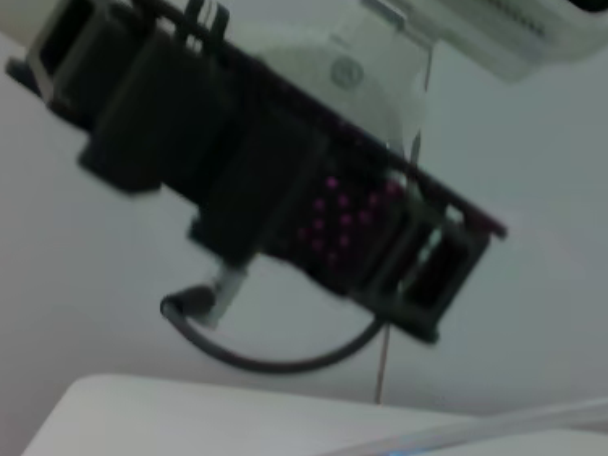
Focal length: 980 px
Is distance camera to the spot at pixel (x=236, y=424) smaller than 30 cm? no
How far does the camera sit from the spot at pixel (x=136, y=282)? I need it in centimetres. It's about 76.8 cm away.
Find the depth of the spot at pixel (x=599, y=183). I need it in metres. Approximately 0.731 m.
